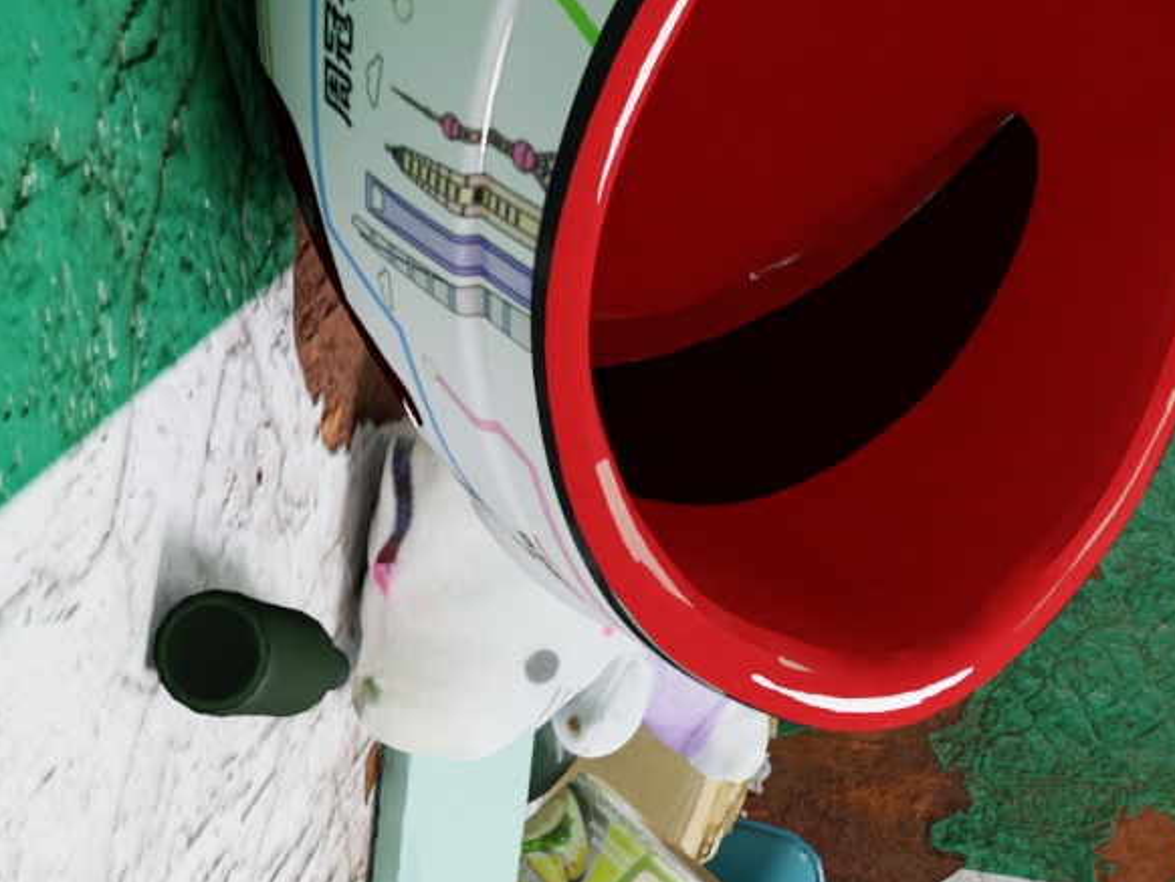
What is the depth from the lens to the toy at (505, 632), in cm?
70.2
